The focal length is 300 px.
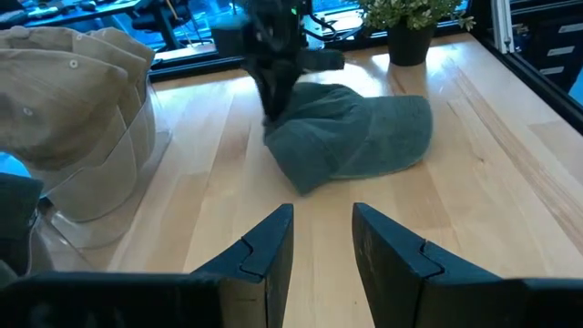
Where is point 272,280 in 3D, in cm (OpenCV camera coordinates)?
(-0.5, 2.7, 7.0)

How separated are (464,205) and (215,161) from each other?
32.4 centimetres

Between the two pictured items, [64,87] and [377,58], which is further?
[377,58]

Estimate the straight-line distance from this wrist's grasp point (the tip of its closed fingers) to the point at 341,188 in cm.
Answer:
25.2

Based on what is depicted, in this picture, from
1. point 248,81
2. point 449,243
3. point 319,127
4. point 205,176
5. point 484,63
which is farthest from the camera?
point 248,81

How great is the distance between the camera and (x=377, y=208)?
0.33 meters

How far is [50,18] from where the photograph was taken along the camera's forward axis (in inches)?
65.33

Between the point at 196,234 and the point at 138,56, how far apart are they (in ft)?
0.83

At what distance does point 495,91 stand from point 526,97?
4.1 centimetres

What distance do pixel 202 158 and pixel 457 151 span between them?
0.35 meters

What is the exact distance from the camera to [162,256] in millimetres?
329

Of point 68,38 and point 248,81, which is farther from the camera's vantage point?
point 248,81

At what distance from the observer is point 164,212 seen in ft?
1.23

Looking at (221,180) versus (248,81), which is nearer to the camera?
(221,180)

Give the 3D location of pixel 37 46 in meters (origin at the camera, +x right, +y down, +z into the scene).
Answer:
(-0.304, -0.143, 0.347)

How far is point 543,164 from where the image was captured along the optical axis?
0.33 meters

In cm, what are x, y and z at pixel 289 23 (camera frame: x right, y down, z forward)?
(-0.5, -15.4, 31.6)

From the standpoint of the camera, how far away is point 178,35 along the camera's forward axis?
2.20m

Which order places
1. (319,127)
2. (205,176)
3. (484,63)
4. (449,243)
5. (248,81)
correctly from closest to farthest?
(449,243)
(319,127)
(205,176)
(484,63)
(248,81)

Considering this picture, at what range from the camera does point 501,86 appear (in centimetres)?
45.0

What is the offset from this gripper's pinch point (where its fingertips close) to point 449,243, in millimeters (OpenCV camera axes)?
(141, 55, 175)

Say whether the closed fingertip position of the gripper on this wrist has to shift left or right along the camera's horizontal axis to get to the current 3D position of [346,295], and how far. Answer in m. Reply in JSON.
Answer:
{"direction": "right", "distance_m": 0.037}

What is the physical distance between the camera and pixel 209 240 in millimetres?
334

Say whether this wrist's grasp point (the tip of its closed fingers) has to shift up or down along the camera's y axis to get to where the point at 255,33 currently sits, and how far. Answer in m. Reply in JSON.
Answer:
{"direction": "up", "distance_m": 0.163}

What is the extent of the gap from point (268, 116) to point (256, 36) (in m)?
0.11

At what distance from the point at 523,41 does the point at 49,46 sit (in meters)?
0.80

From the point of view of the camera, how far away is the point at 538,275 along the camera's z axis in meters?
0.25
